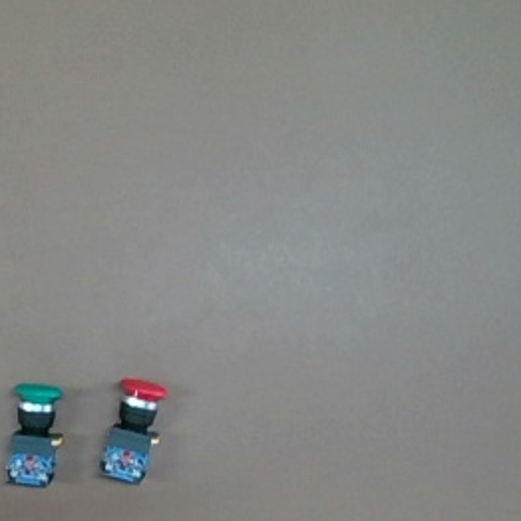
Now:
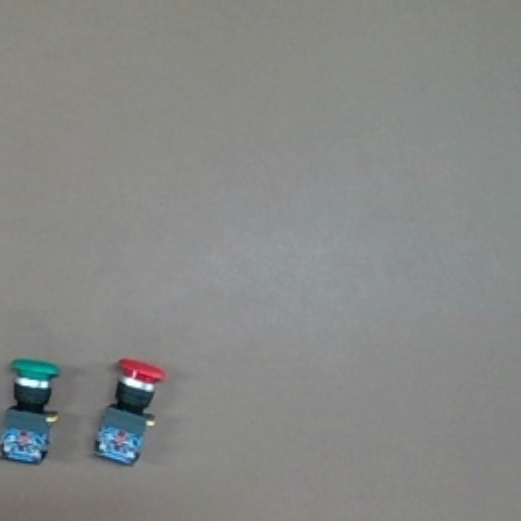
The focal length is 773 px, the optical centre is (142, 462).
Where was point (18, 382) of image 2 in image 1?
[22, 407]
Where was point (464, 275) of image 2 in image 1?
[461, 277]
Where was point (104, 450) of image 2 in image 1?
[110, 470]
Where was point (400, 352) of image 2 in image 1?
[401, 358]
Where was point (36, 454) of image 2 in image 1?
[43, 477]
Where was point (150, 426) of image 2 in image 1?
[154, 444]
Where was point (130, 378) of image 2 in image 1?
[132, 398]
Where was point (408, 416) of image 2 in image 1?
[412, 421]
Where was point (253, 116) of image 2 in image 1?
[242, 130]
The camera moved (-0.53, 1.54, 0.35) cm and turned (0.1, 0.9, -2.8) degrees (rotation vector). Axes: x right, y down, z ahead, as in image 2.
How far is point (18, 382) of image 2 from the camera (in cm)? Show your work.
Same point in image 1: (22, 407)
Lens distortion: small
With the camera's turn undone = (22, 407) rotated by (-0.1, -0.9, 2.8) degrees = (12, 402)
Disparity in y = 402 - 382 = 20 px
Pixels from centre = 402 - 462 = -60 px
Depth = (focal length * move down - pixels from centre * move ahead) / disparity = (773 * 1.54 - (-60) * 0.35) / 20 = (1190.42 - (-21)) / 20 = 1211.42 / 20 = 60.6 cm
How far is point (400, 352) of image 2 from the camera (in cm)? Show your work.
Same point in image 1: (401, 358)
Lens distortion: small
With the camera's turn undone = (401, 358) rotated by (-0.1, -0.9, 2.8) degrees = (392, 372)
Disparity in y = 372 - 352 = 20 px
Pixels from centre = 372 - 462 = -90 px
Depth = (focal length * move down - pixels from centre * move ahead) / disparity = (773 * 1.54 - (-90) * 0.35) / 20 = (1190.42 - (-31.5)) / 20 = 1221.92 / 20 = 61.1 cm
